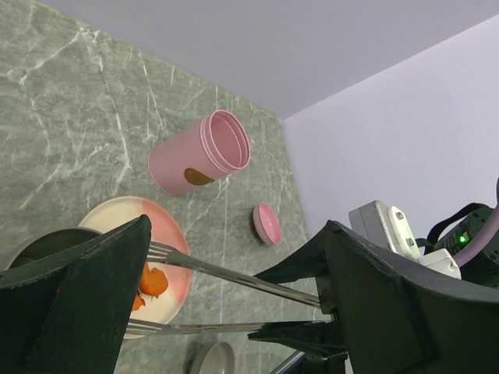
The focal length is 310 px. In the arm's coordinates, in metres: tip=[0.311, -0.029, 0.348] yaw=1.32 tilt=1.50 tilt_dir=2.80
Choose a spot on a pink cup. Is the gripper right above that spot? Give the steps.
Pink cup: at (210, 149)
Spot straight below the gripper: (5, 308)
Gap right in the image ≈ 0.141 m
Gap up in the image ≈ 0.239 m
Image right, in the arm's axes = (cos(yaw), sin(yaw)) = (cos(1.32), sin(1.32)) = (0.248, 0.969)
Image up, in the arm's axes = (-sin(yaw), cos(yaw)) = (-0.969, 0.248)
Move = gap right * image right + gap up * image up = 0.141 * (0.248, 0.969) + 0.239 * (-0.969, 0.248) = (-0.197, 0.196) m
Goal = tip + move = (0.311, -0.029) + (-0.197, 0.196) = (0.114, 0.167) m
Distance to move = sqrt((-0.197)^2 + 0.196^2) = 0.278 m
Lined up (within 0.02 m)? 0.278 >= 0.02, so no
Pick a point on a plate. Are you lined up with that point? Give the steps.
Plate: at (115, 212)
Spot straight below the gripper: (5, 308)
Gap right in the image ≈ 0.083 m
Gap up in the image ≈ 0.151 m
Image right, in the arm's axes = (cos(yaw), sin(yaw)) = (cos(1.32), sin(1.32)) = (0.248, 0.969)
Image up, in the arm's axes = (-sin(yaw), cos(yaw)) = (-0.969, 0.248)
Move = gap right * image right + gap up * image up = 0.083 * (0.248, 0.969) + 0.151 * (-0.969, 0.248) = (-0.126, 0.118) m
Goal = tip + move = (0.311, -0.029) + (-0.126, 0.118) = (0.185, 0.089) m
Distance to move = sqrt((-0.126)^2 + 0.118^2) = 0.173 m
Lined up (within 0.02 m)? 0.173 >= 0.02, so no
